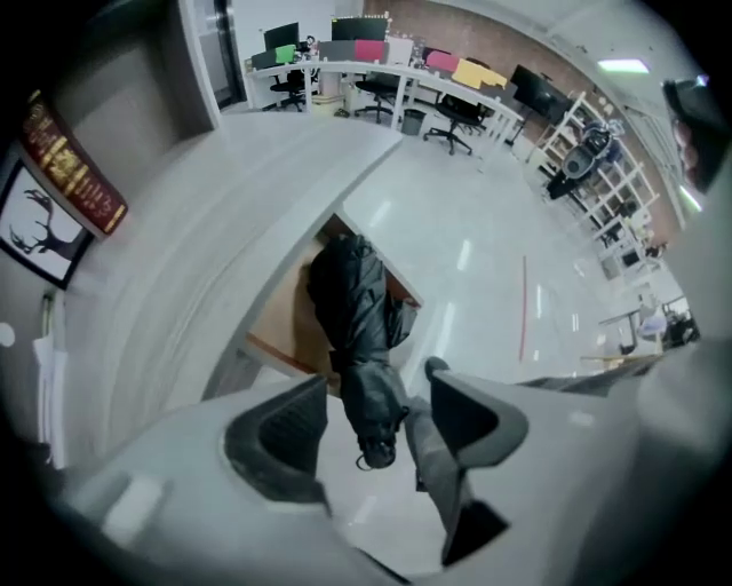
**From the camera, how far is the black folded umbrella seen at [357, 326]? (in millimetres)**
184 mm

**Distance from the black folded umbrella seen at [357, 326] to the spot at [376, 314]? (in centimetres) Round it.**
3 cm

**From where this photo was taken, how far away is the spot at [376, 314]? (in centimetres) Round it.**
19 cm

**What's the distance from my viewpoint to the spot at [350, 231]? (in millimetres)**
270 mm

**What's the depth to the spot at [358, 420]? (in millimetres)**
157 mm

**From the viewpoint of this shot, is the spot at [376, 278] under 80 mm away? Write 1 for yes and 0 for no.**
0

